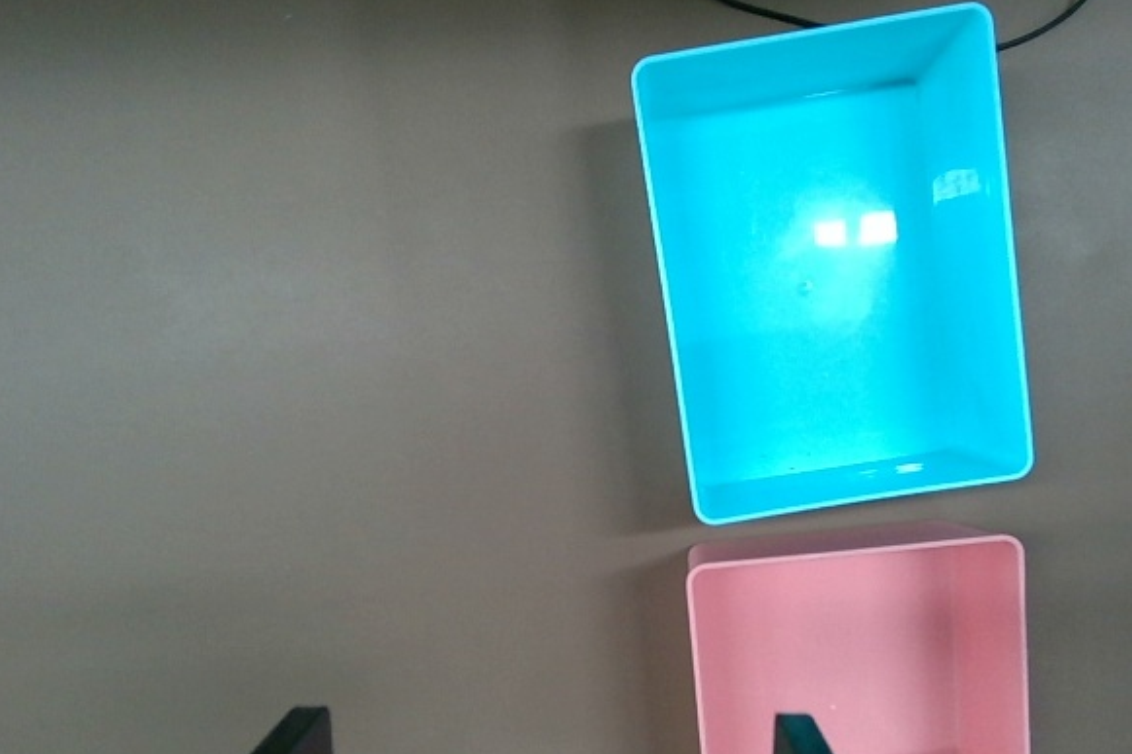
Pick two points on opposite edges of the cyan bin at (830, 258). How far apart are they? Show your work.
Physical span ≈ 25.4 cm
Edges: (662, 291), (1011, 239)
Span in the image = √((1011 - 662)² + (291 - 239)²) = 353 px
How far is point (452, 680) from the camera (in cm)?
65.4
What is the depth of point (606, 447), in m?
0.629
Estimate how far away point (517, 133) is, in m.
0.603
